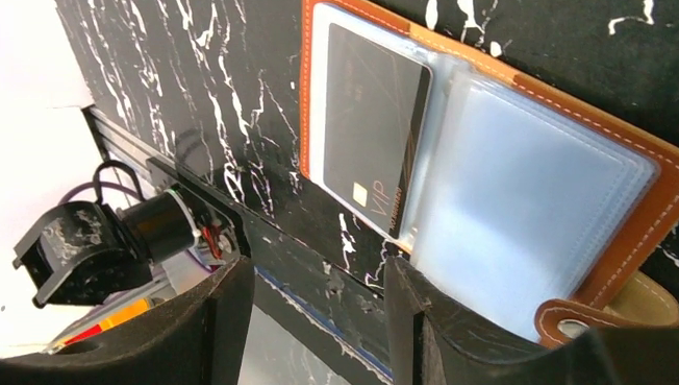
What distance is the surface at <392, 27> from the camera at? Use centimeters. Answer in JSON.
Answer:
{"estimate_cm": 16.6}
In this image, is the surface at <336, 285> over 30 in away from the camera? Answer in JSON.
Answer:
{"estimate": false}
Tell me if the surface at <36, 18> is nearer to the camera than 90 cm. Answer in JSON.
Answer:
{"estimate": true}
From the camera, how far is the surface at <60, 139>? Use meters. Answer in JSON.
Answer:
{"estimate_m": 0.638}
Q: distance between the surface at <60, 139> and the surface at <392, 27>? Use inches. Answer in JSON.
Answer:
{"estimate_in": 24.7}
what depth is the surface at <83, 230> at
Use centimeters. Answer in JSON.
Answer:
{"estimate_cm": 37.9}
